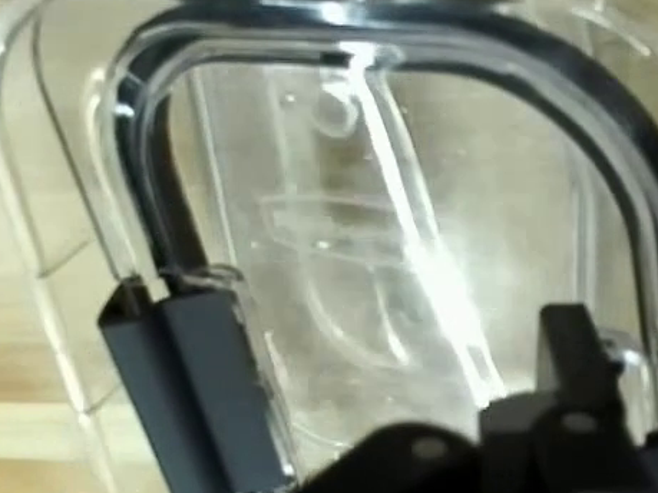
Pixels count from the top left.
Prompt: Is the distance from the camera to the spot at (638, 472) greater than the distance to the lid at (409, 231)?
Response: nope

Prompt: does the spot at (221, 344) exceed 40 cm in distance from the camera
Response: nope

Prompt: the depth at the spot at (402, 175)? Give it in centimeters. Round it. Answer in a sentence.
Response: It's roughly 26 cm from the lens.

Prompt: Which of these is closer to the viewer: the spot at (343, 364) or the spot at (69, 479)? Answer in a sentence.
Response: The closer one is the spot at (343, 364).

Prompt: I want to know how far the spot at (412, 450) is from the camera. Give it in centimeters. Round it. Answer in a sentence.
Response: I'd estimate 12 cm.

Prompt: Give an estimate of the distance between the lid at (409, 231) and the spot at (525, 225). Give it in centimeters. Round it. Answer in a sentence.
Response: My estimate is 3 cm.

Prompt: From the camera, how far is the spot at (525, 225)? Give it in centimeters. Round it. Tell me briefly.
Response: Roughly 25 cm from the viewpoint.

Prompt: Please compute the straight-line distance between the spot at (343, 364) and the spot at (69, 479). Give it in centimeters. Round it. Answer in a sentence.
Response: I get 14 cm.

